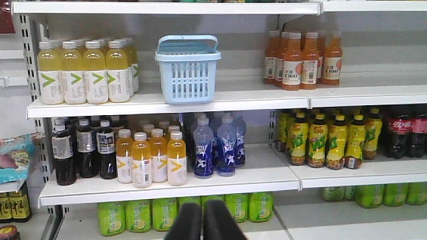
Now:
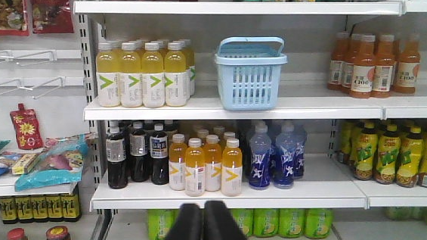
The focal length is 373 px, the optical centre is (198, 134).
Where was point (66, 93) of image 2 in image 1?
[10, 93]
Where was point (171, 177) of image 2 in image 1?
[119, 171]
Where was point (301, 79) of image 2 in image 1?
[241, 74]
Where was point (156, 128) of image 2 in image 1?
[102, 124]
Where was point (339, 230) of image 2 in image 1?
[280, 213]
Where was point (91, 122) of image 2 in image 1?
[37, 121]
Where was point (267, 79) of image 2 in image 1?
[204, 74]
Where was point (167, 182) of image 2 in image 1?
[116, 176]
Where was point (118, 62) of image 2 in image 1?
[59, 60]
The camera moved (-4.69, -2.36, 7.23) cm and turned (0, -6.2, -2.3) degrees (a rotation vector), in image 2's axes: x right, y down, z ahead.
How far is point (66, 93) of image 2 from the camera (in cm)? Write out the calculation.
Match in image 1: (10, 93)
Lens distortion: small
Without the rotation = (10, 93) rotated by (0, 6.2, 2.3) degrees = (60, 89)
Parallax in x = 60 − 66 = -6 px, too small to triangulate
Estimated depth ≈ 140.6 cm
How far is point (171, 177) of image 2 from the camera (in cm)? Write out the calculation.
Match in image 1: (119, 171)
Lens distortion: small
Without the rotation = (119, 171) rotated by (0, 6.2, 2.3) degrees = (159, 168)
Parallax in x = 159 − 171 = -12 px
Pixels from centre = 159 − 198 = -39 px
Depth = (focal length × move right − pixels from centre × move ahead) ÷ parallax = (373 × (-4.69) − (-39) × 7.23) ÷ (-12) = (-1749.37 − (-281.97)) ÷ (-12) = -1467.4 ÷ (-12) = 122.3 cm
